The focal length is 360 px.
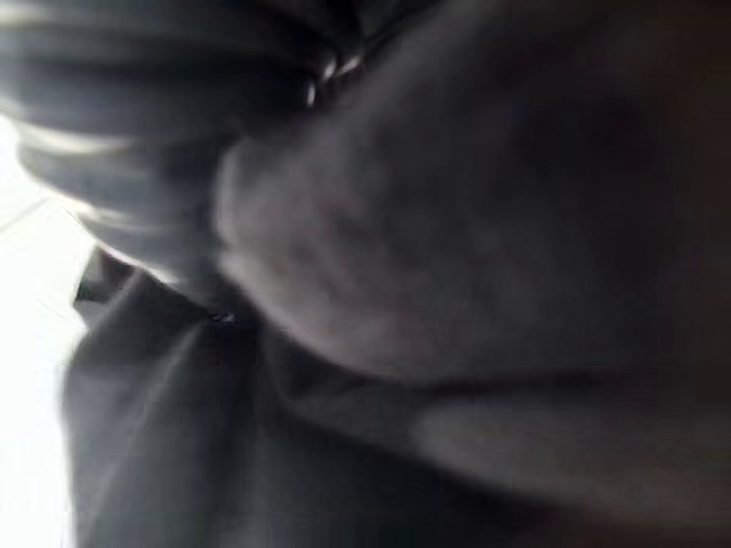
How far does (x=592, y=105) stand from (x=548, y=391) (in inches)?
2.47

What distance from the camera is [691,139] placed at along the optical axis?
67 millimetres

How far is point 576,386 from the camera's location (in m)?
0.08

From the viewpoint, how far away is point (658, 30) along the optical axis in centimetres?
6.4

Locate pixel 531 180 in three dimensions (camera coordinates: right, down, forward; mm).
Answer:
(41, -24, 80)

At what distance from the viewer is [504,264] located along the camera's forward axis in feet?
0.24

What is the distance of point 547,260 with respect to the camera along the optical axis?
0.08 m

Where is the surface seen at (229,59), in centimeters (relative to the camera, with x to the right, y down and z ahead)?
(-2.8, -5.5, 8.7)

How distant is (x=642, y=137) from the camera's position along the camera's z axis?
71 millimetres

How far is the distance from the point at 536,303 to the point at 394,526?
59 millimetres

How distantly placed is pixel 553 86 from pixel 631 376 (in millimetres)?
65

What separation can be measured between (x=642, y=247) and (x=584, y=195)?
0.050 feet

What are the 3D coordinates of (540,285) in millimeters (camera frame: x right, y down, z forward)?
(41, -1, 77)

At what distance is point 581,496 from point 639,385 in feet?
0.10

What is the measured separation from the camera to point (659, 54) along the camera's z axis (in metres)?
0.07

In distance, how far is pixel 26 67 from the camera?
86mm

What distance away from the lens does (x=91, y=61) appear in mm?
85
